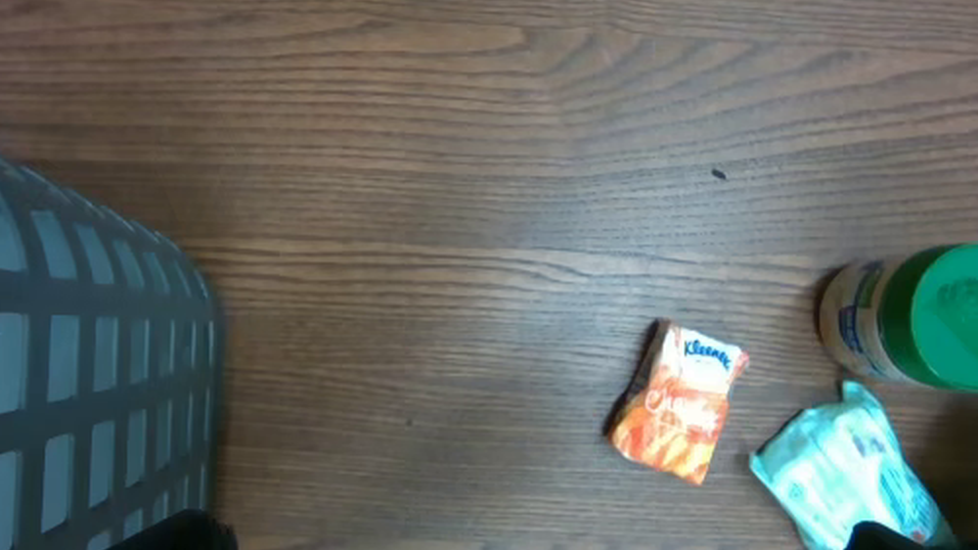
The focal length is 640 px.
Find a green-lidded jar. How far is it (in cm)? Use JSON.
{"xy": [935, 316], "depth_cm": 27.6}
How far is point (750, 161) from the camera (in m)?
0.357
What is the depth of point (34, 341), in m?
0.168
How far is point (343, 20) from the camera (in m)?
0.347
